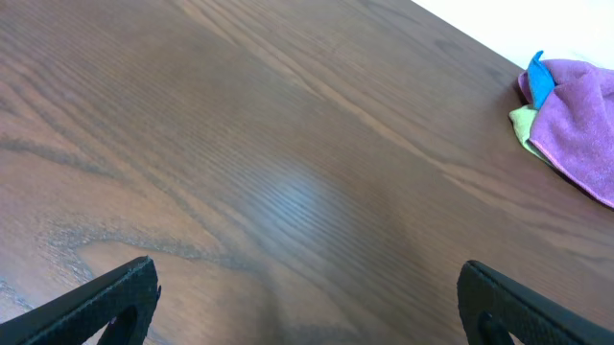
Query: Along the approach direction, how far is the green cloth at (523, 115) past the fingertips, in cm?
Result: 32.0 cm forward.
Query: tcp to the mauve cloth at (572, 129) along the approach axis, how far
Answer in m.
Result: 0.279 m or so.
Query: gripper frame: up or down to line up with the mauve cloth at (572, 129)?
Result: Shift down.
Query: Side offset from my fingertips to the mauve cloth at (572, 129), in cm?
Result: My estimate is 31.2 cm to the right.
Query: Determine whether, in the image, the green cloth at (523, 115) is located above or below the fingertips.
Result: In the image, the green cloth at (523, 115) is above the fingertips.
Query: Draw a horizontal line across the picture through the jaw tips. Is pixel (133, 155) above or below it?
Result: In the picture, pixel (133, 155) is above the jaw tips.
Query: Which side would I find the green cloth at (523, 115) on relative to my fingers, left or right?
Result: Right, that's it.
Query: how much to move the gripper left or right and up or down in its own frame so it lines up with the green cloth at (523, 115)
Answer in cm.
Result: Move the gripper 27.9 cm to the right and 2.8 cm down.
